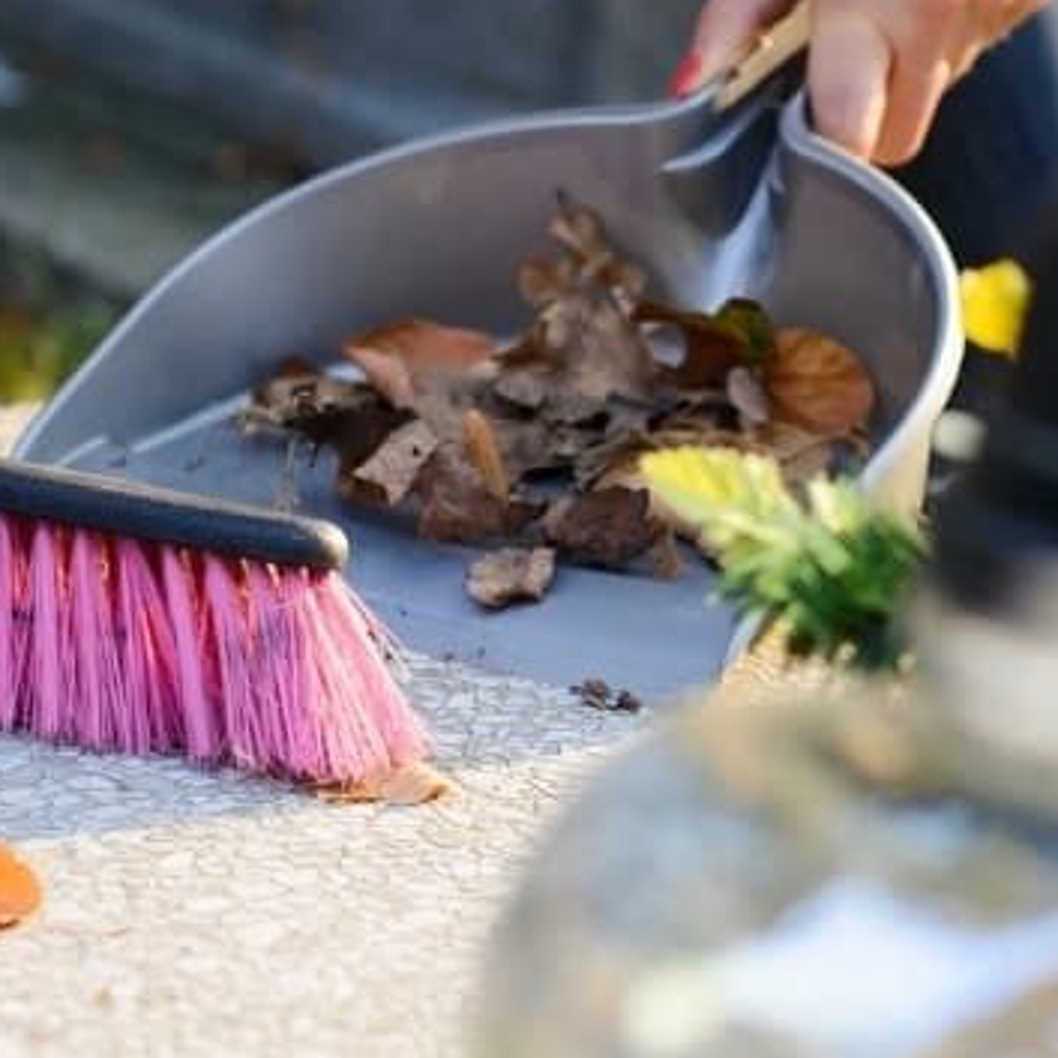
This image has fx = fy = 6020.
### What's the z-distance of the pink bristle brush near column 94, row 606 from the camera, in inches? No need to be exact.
I'd say 56 inches.

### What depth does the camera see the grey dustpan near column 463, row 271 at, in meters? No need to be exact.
It's roughly 1.63 meters from the lens.

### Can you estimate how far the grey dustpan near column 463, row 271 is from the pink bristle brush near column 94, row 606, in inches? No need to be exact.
About 10 inches.

